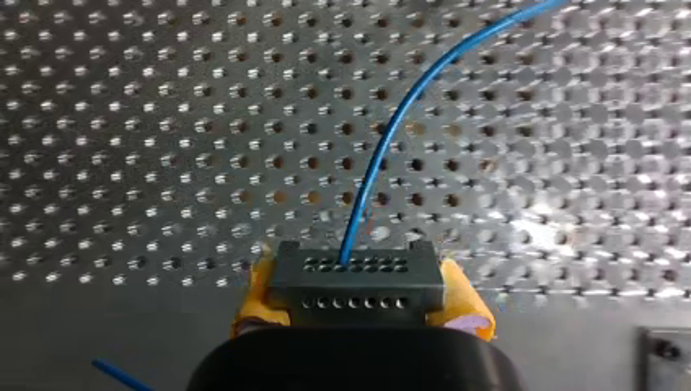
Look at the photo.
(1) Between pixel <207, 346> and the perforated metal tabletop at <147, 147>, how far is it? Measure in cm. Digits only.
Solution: 12.0
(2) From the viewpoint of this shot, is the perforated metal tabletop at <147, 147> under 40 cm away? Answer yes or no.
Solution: yes
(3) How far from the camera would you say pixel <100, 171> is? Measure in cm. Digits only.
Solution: 28.3
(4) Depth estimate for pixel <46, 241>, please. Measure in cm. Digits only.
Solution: 28.6
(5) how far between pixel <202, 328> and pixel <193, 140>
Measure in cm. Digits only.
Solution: 10.8
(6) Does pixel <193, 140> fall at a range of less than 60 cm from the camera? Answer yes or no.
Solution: yes
